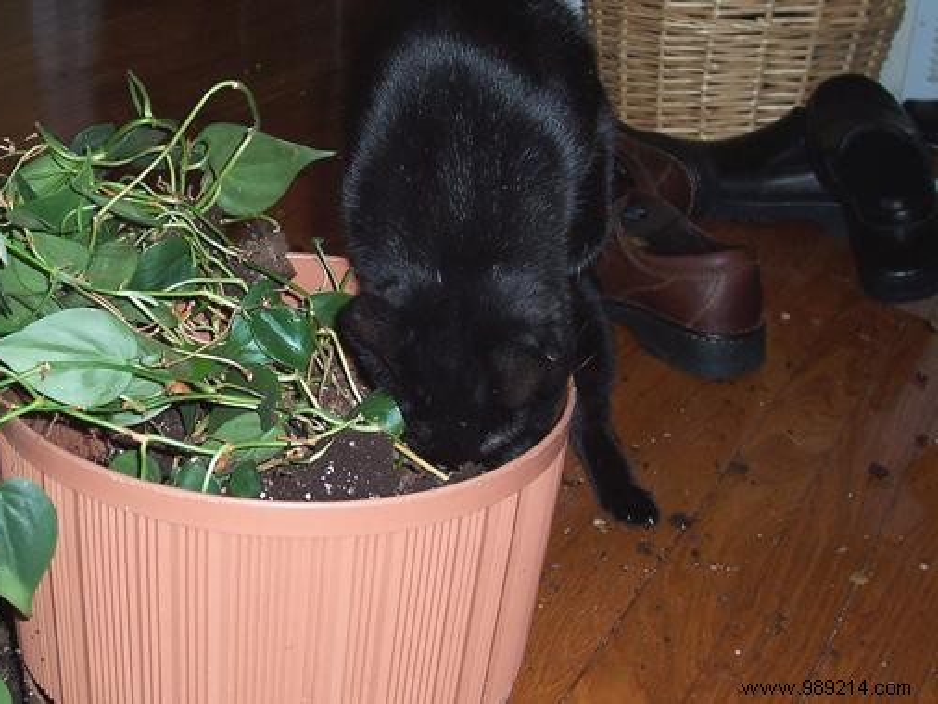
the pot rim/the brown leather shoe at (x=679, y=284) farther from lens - The brown leather shoe
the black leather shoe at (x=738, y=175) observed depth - 1.85m
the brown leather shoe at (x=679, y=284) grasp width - 0.12m
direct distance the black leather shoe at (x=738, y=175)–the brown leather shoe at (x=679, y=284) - 0.30m
